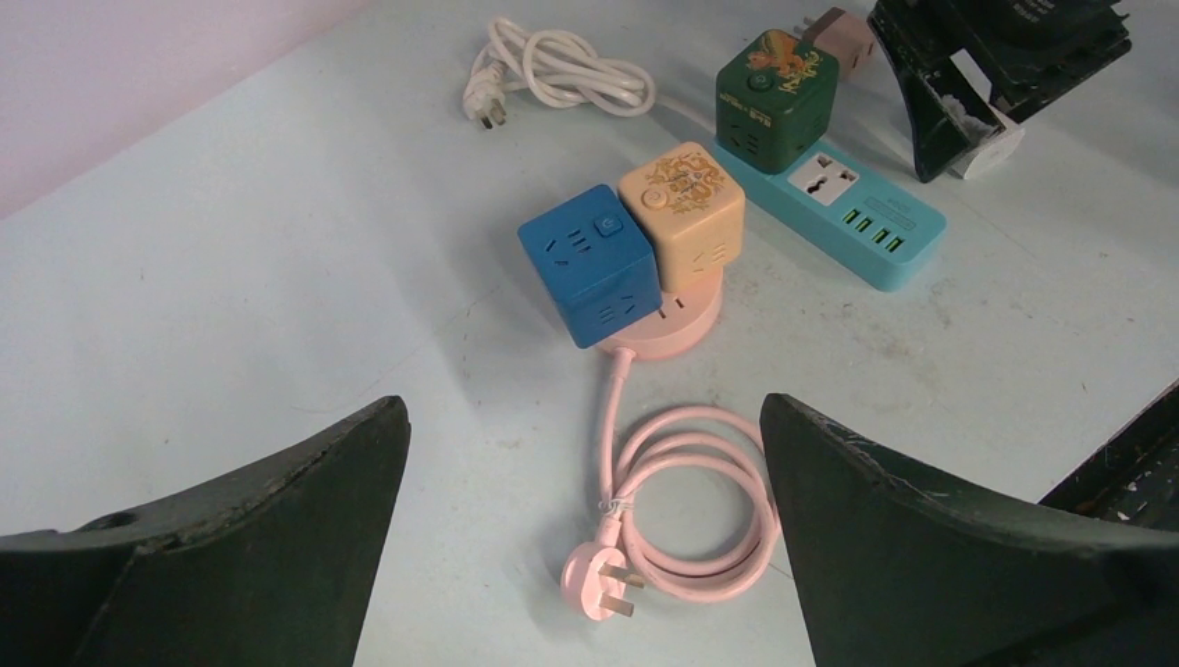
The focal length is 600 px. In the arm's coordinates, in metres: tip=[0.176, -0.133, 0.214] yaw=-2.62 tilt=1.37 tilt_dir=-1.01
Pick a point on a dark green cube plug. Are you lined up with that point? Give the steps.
Dark green cube plug: at (775, 84)
Where the gripper would land if lowered vertically: (654, 537)
Gap right in the picture ≈ 0.091 m
Gap up in the picture ≈ 0.239 m
Picture right, in the arm's axes = (cos(yaw), sin(yaw)) = (cos(-2.62), sin(-2.62)) = (-0.867, -0.498)
Picture up, in the arm's axes = (-sin(yaw), cos(yaw)) = (0.498, -0.867)
Move = gap right · picture right + gap up · picture up = 0.091 · (-0.867, -0.498) + 0.239 · (0.498, -0.867) = (0.040, -0.253) m
Target = tip + move = (0.176, -0.133) + (0.040, -0.253) = (0.216, -0.386) m
Length of the move = √(0.040² + (-0.253)²) = 0.256 m
Lined up (within 0.02 m)? 0.256 ≥ 0.02, so no
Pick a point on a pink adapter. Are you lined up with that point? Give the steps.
Pink adapter: at (665, 334)
Where the gripper would land if lowered vertically: (654, 537)
Gap right in the picture ≈ 0.015 m
Gap up in the picture ≈ 0.112 m
Picture right, in the arm's axes = (cos(yaw), sin(yaw)) = (cos(-2.62), sin(-2.62)) = (-0.867, -0.498)
Picture up, in the arm's axes = (-sin(yaw), cos(yaw)) = (0.498, -0.867)
Move = gap right · picture right + gap up · picture up = 0.015 · (-0.867, -0.498) + 0.112 · (0.498, -0.867) = (0.043, -0.105) m
Target = tip + move = (0.176, -0.133) + (0.043, -0.105) = (0.219, -0.238) m
Length of the move = √(0.043² + (-0.105)²) = 0.113 m
Lined up (within 0.02 m)? 0.113 ≥ 0.02, so no
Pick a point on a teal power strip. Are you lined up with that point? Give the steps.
Teal power strip: at (837, 202)
Where the gripper would land if lowered vertically: (654, 537)
Gap right in the picture ≈ 0.129 m
Gap up in the picture ≈ 0.194 m
Picture right, in the arm's axes = (cos(yaw), sin(yaw)) = (cos(-2.62), sin(-2.62)) = (-0.867, -0.498)
Picture up, in the arm's axes = (-sin(yaw), cos(yaw)) = (0.498, -0.867)
Move = gap right · picture right + gap up · picture up = 0.129 · (-0.867, -0.498) + 0.194 · (0.498, -0.867) = (-0.015, -0.232) m
Target = tip + move = (0.176, -0.133) + (-0.015, -0.232) = (0.161, -0.365) m
Length of the move = √((-0.015)² + (-0.232)²) = 0.232 m
Lined up (within 0.02 m)? 0.232 ≥ 0.02, so no
